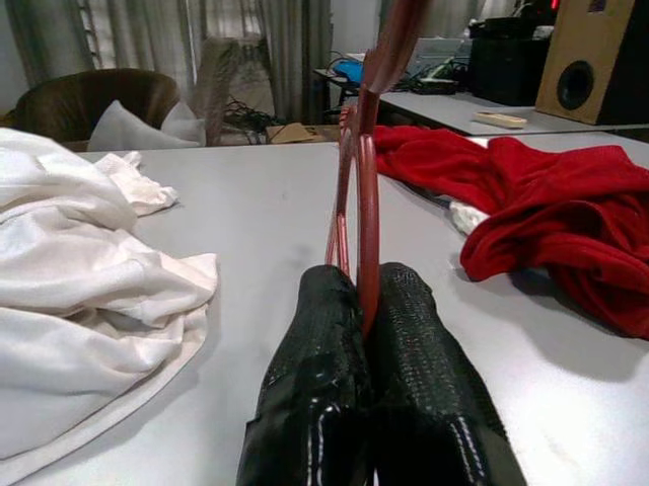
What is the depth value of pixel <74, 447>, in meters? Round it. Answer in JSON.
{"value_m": 0.20}
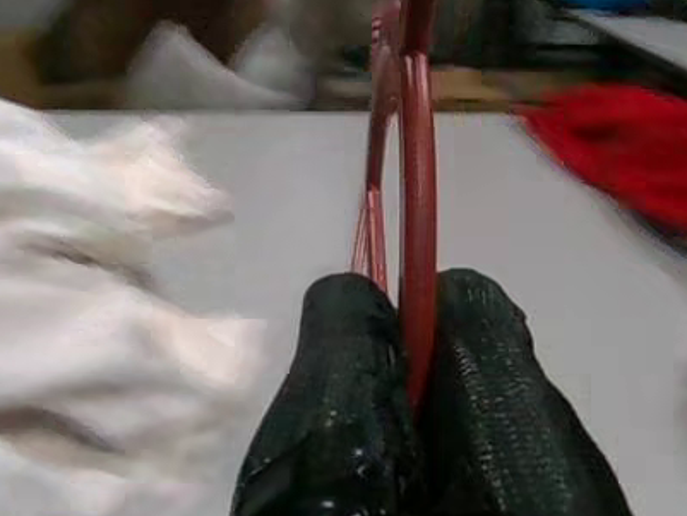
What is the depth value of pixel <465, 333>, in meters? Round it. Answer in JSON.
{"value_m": 0.08}
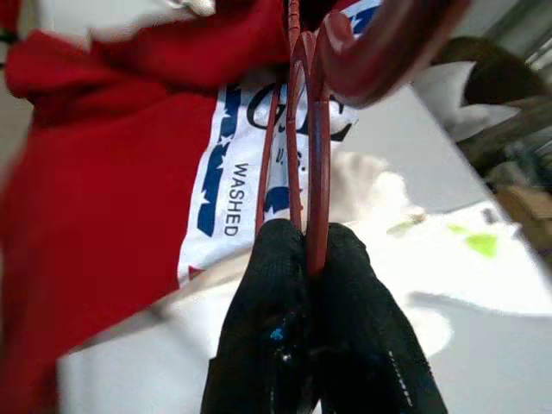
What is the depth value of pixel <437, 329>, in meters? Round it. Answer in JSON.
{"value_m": 0.37}
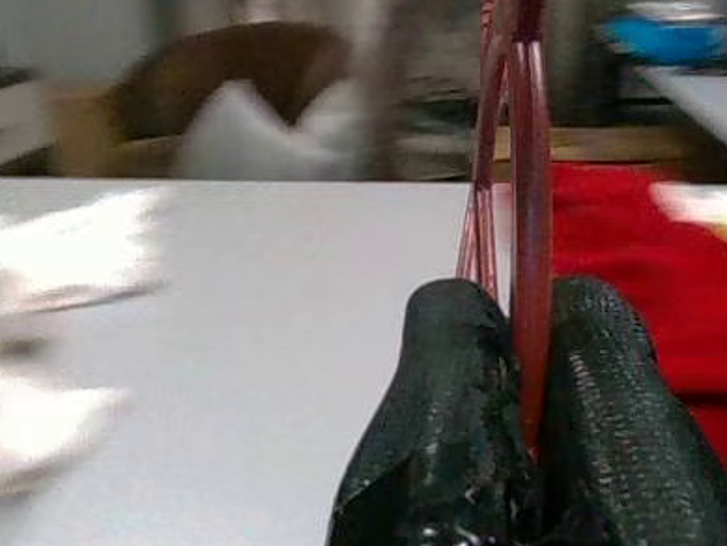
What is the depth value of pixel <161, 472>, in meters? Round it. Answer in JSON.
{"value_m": 0.39}
